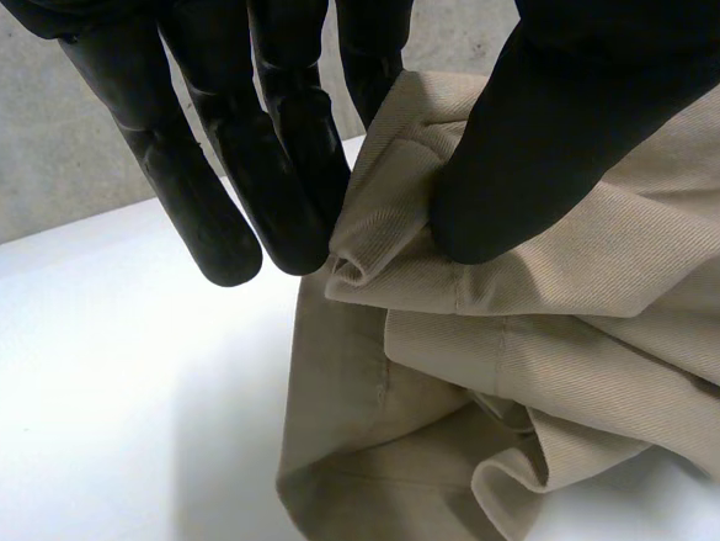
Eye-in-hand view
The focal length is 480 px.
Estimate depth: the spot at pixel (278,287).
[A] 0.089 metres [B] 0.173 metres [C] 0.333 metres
C

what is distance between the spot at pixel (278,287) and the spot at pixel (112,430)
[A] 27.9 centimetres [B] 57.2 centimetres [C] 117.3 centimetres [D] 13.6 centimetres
D

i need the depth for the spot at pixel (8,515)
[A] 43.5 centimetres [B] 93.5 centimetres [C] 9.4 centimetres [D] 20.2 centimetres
D

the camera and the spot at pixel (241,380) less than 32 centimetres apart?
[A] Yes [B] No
A

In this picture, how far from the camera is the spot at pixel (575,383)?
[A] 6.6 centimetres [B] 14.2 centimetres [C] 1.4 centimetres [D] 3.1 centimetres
B

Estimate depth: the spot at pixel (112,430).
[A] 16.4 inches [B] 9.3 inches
B

